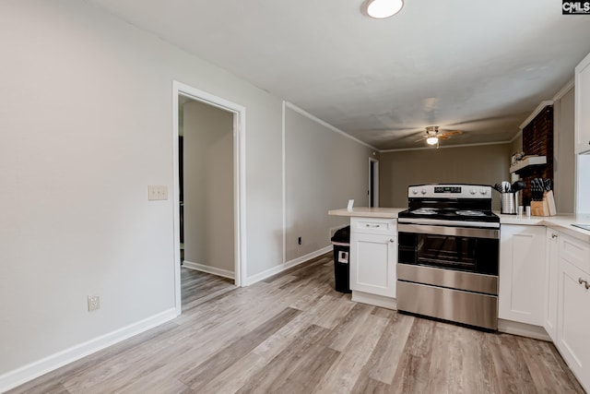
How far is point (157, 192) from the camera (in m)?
2.283
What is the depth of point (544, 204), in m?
2.246
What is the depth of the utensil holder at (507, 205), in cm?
241.8
